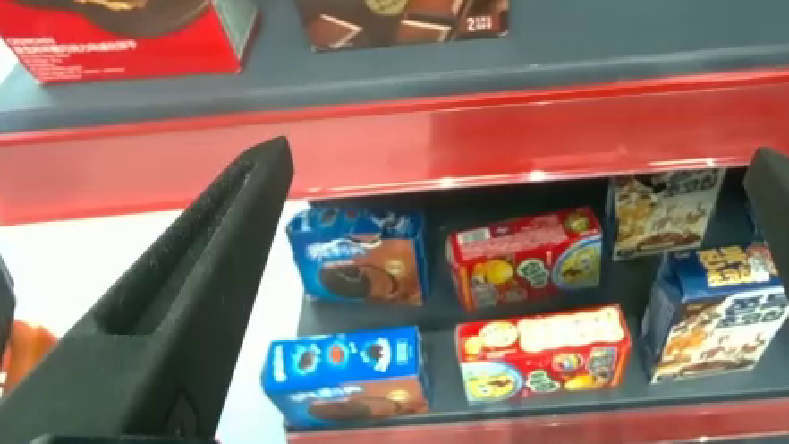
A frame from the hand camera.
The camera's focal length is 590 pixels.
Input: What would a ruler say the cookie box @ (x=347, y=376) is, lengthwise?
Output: approximately 12 centimeters
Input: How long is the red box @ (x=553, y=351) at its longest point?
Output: approximately 14 centimeters
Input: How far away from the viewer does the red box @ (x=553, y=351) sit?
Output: approximately 47 centimeters
